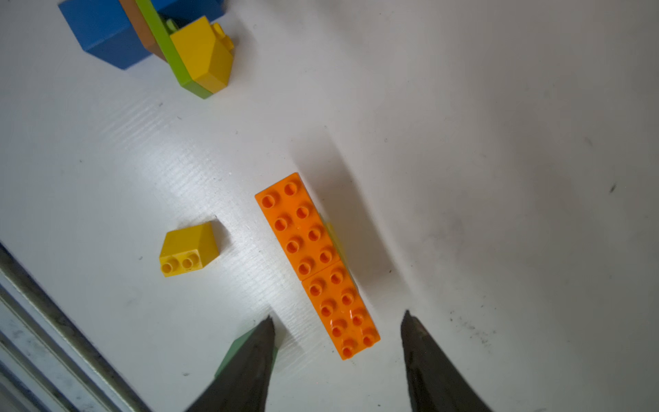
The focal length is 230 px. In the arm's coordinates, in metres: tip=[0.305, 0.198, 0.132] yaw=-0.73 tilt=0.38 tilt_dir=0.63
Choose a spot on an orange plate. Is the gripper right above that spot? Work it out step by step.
Orange plate: at (330, 288)
Going straight down, the gripper lands at: (325, 272)
Error right in the picture ~ 0.004 m
Error up in the picture ~ -0.010 m
Picture right, in the arm's axes = (cos(yaw), sin(yaw)) = (cos(-0.73), sin(-0.73)) = (0.745, -0.667)
Picture up, in the arm's axes = (-sin(yaw), cos(yaw)) = (0.667, 0.745)
Move = error right * picture right + error up * picture up = 0.004 * (0.745, -0.667) + (-0.010) * (0.667, 0.745) = (-0.004, -0.010) m
New position = tip + move = (0.305, 0.198) + (-0.004, -0.010) = (0.301, 0.188) m
Distance to move = sqrt((-0.004)**2 + (-0.010)**2) = 0.011 m
Lined up (within 0.02 m)? 0.011 < 0.02, so yes
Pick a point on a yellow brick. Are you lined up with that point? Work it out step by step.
Yellow brick: at (188, 252)
Going straight down, the gripper lands at: (325, 272)
Error right in the picture ~ -0.107 m
Error up in the picture ~ 0.005 m
Picture right, in the arm's axes = (cos(yaw), sin(yaw)) = (cos(-0.73), sin(-0.73)) = (0.745, -0.667)
Picture up, in the arm's axes = (-sin(yaw), cos(yaw)) = (0.667, 0.745)
Move = error right * picture right + error up * picture up = -0.107 * (0.745, -0.667) + 0.005 * (0.667, 0.745) = (-0.076, 0.075) m
New position = tip + move = (0.305, 0.198) + (-0.076, 0.075) = (0.229, 0.273) m
Distance to move = sqrt((-0.076)**2 + 0.075**2) = 0.107 m
Lined up (within 0.02 m)? 0.107 >= 0.02, so no
